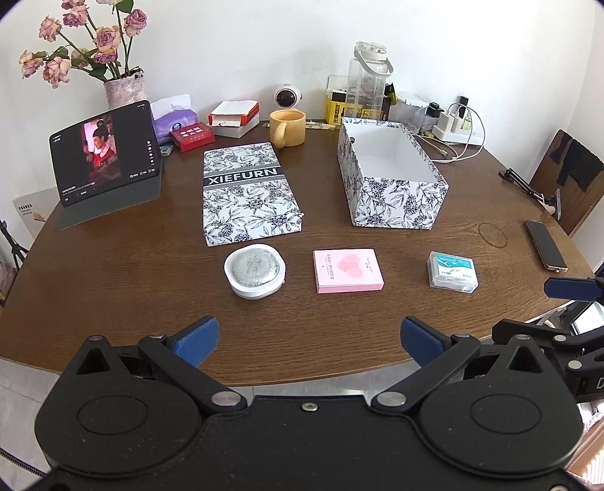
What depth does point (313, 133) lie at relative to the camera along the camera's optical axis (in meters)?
0.74

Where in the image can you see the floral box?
(392, 177)

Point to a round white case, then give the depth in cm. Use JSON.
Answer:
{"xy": [255, 271], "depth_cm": 36.2}

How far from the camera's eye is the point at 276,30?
2.029 ft

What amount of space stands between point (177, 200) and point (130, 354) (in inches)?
19.54

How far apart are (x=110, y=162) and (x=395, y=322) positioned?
66.8 centimetres

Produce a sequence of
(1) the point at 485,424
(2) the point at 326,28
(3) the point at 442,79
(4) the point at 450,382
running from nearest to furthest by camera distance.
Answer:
(1) the point at 485,424 < (4) the point at 450,382 < (2) the point at 326,28 < (3) the point at 442,79

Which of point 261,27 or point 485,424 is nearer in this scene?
point 485,424

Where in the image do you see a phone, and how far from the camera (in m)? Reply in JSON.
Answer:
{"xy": [545, 246], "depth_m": 0.468}

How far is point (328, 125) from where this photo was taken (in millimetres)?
777

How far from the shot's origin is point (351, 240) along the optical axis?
45.8cm

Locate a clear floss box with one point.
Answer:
(452,272)

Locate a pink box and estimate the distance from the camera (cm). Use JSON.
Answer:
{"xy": [347, 270], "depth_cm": 39.0}

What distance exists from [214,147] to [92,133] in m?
0.33

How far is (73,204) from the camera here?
0.50m

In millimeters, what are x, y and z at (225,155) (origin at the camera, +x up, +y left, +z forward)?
(204, 179, 566)

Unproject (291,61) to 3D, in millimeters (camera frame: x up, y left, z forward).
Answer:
(555, 50, 697)

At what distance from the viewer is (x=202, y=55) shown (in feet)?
2.08

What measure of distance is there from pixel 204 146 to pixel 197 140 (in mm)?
26

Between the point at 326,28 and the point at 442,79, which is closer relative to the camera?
the point at 326,28

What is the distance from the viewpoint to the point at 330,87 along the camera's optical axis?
76.7cm

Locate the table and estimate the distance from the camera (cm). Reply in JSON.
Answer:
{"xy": [113, 272], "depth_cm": 38.4}

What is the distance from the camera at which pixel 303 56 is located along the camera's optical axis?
68.9 cm
